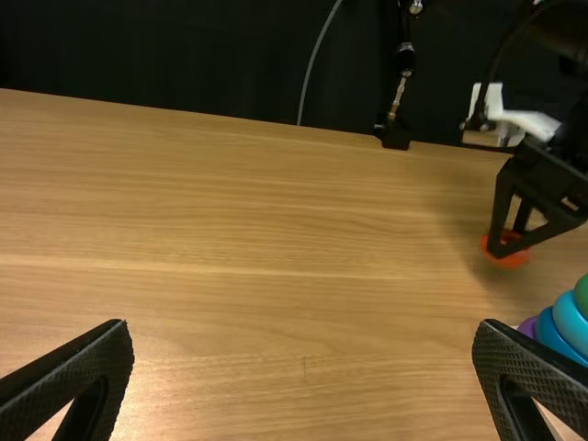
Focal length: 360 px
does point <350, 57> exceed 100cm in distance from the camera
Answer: nope
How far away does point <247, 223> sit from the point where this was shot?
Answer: 36.8cm
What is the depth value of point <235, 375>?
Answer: 23.5cm
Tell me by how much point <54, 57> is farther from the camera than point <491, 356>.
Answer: 52.4cm
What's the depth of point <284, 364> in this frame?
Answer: 24.7cm
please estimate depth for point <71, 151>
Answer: 41.7cm
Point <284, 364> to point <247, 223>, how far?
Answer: 15.9cm
